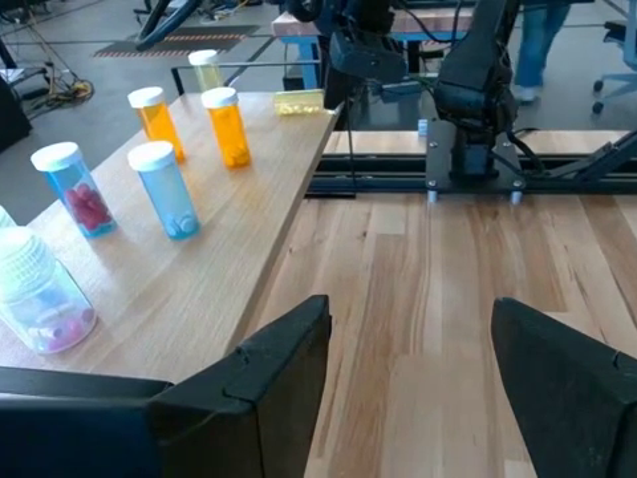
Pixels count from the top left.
How much do the fingers need to go left or right to get in line with the yellow bottle located at (219, 98)? Measure in inches. Leave out the unit. Use signs: + is left.
5.3
In the tool frame, where vertically is the white cap located at (60, 154) compared with the gripper's line of pointing? Measure in inches. Leave out the unit. Use signs: + is down.
-0.6
How much left-right adjustment before the fingers are lined up with the white cap located at (60, 154)? Measure in inches. Leave out the unit. Positive means left.
8.4
Along the approach direction, how far must the gripper still advance to reach the yellow bottle located at (219, 98)? Measure in inches. Leave out the unit.
9.9
How far from the camera would you say the white cap located at (60, 154) is? Measure in inches. Leave out the unit.
10.6
